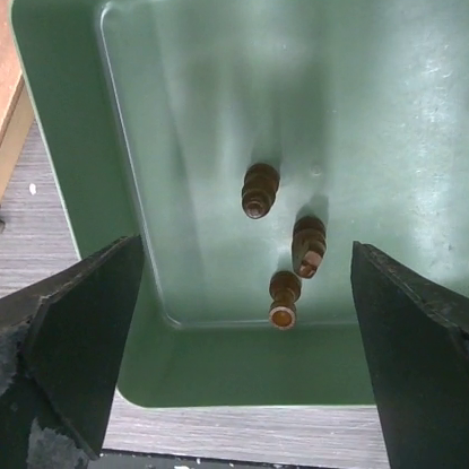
> Suppose the gripper extends 0.2 m forward. Do the fingertips end up short of the point level with the green tray @ (x=417, y=72)?
No
> Which lateral direction should the green tray @ (x=417, y=72) be displaced in so that it is horizontally centred in the frame, the camera remaining stationary?
Left
